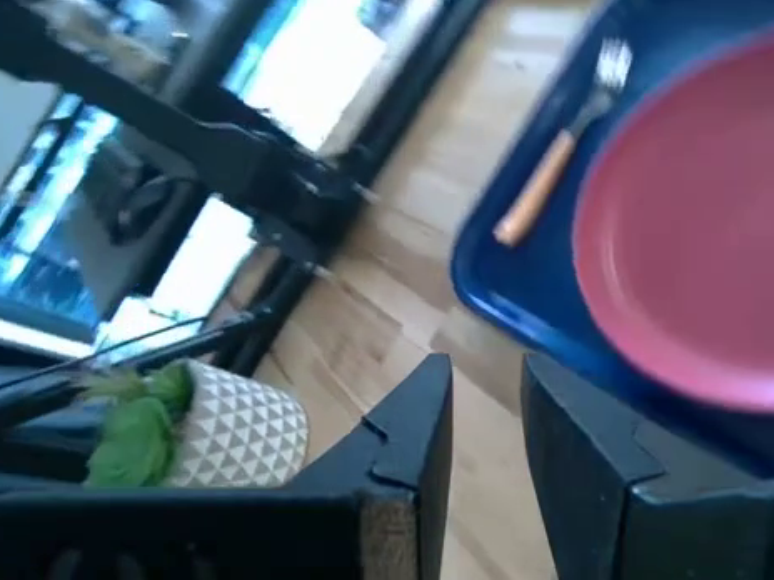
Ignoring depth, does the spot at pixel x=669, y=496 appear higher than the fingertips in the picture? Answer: No
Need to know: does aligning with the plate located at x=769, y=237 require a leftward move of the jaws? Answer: No
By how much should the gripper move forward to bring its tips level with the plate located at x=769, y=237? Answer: 230 millimetres
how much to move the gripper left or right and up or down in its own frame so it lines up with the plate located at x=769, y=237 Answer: 194 millimetres right / 37 millimetres down
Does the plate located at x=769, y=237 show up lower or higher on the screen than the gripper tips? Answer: Higher
